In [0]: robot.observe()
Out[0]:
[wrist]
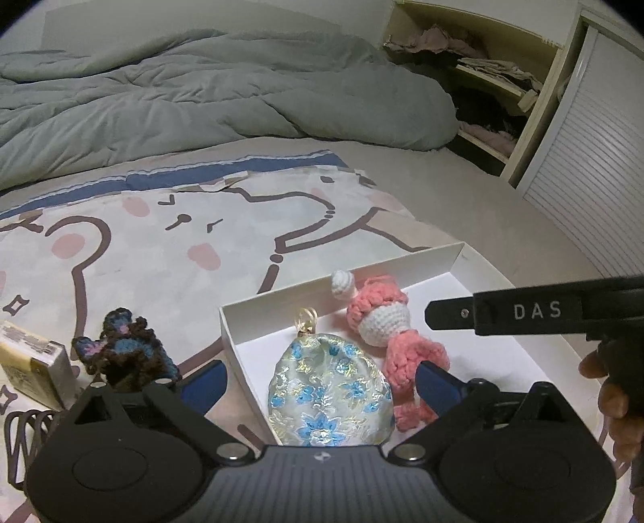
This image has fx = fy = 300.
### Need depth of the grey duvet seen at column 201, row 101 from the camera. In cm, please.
approximately 48.8 centimetres

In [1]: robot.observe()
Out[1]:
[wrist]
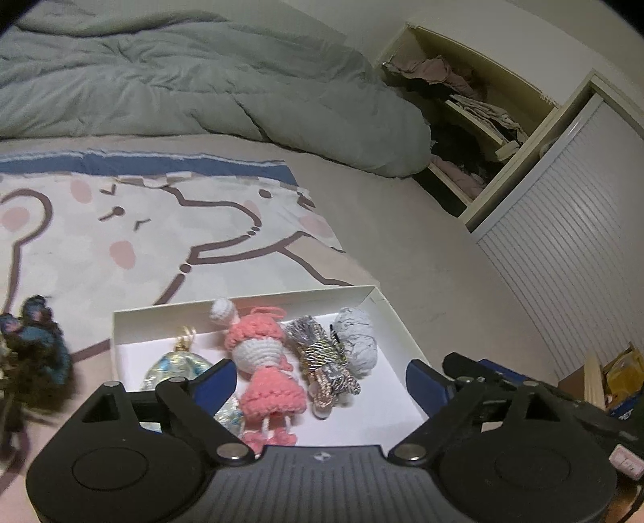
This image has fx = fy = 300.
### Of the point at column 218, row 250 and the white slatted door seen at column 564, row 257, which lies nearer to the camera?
the point at column 218, row 250

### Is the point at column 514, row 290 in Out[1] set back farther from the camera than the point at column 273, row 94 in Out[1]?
yep

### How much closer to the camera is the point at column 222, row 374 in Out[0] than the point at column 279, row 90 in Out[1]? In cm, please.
49.9 centimetres

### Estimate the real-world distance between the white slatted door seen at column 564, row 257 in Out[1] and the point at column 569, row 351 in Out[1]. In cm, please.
approximately 31.1 centimetres

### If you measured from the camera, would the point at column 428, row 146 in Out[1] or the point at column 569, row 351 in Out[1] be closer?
the point at column 569, row 351 in Out[1]

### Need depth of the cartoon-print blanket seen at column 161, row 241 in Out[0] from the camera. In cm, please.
approximately 29.3 centimetres

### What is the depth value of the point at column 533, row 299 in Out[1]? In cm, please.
approximately 83.5 centimetres

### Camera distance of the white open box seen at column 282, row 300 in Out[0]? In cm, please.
approximately 22.9 centimetres

